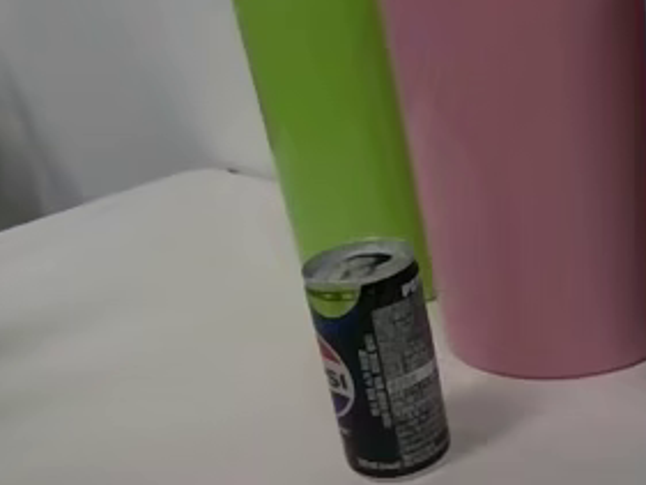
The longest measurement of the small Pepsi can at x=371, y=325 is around 11.0 centimetres.
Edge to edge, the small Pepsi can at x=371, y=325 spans 5.0 centimetres.
